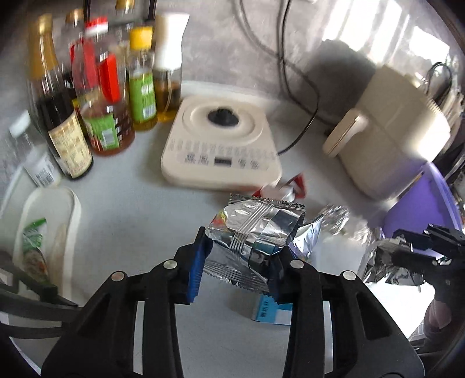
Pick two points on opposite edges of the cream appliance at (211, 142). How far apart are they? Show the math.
Physical span ≈ 17.0 cm
Edge pixels: (167, 138), (276, 149)
Apparent span = sqrt((276 - 167)^2 + (149 - 138)^2) = 110 px
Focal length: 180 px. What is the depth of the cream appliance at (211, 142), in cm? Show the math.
Depth = focal length * physical span / apparent span = 180 * 17.0 / 110 = 27.8 cm
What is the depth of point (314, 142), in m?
0.379
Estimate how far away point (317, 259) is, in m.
0.210
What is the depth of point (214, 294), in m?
0.165
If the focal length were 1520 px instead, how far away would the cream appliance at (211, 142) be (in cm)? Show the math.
Depth = focal length * physical span / apparent span = 1520 * 17.0 / 110 = 234.9 cm
